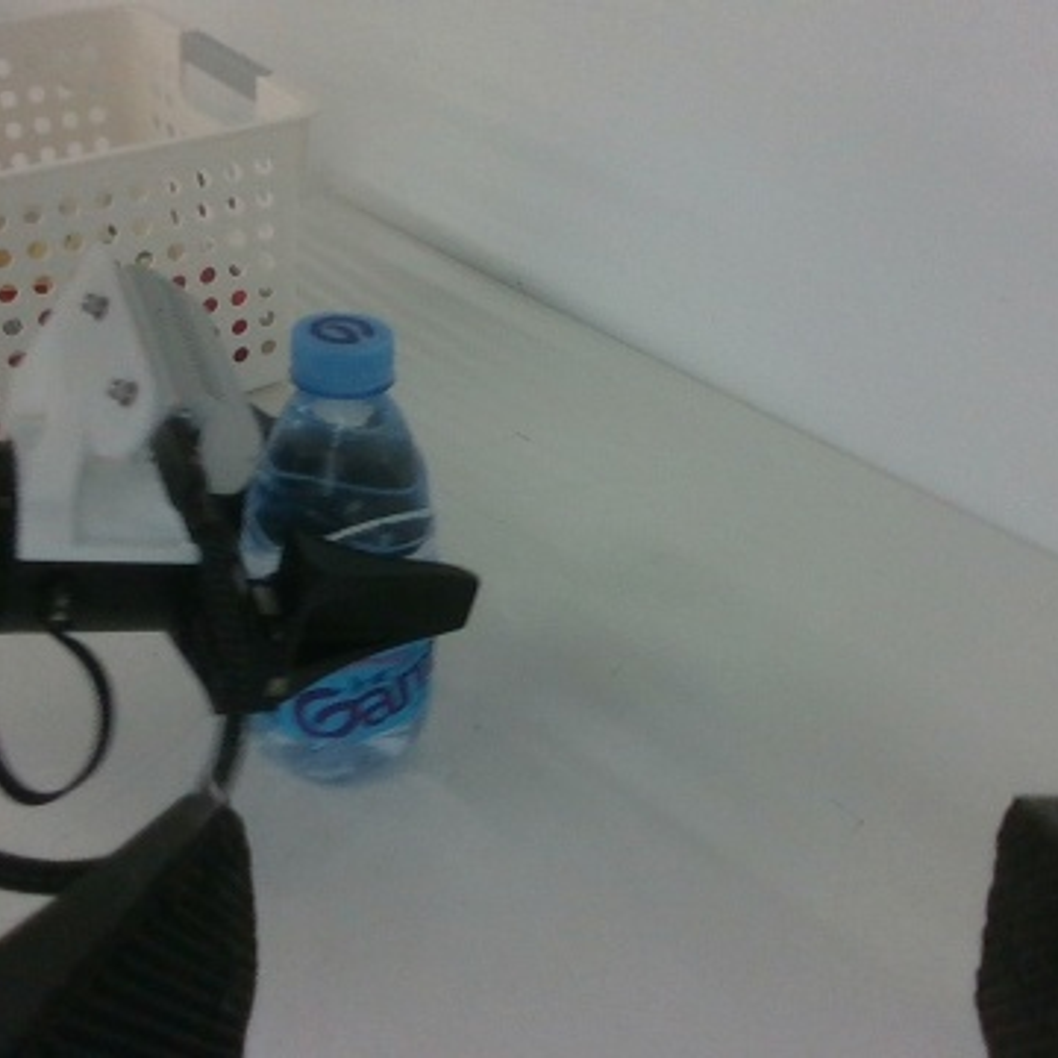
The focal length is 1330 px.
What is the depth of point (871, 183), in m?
0.62
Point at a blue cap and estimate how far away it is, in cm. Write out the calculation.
Position in the image: (339, 342)
Edges: (292, 355), (392, 355)
Apparent size = 392 - 292 = 100 px
Actual size ≈ 2.9 cm
Distance = focal length * actual size / apparent size = 1330 * 2.9 / 100 = 38.6 cm
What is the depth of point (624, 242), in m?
0.75
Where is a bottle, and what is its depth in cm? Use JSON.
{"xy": [339, 483], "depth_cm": 40.5}
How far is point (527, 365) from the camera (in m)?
0.75
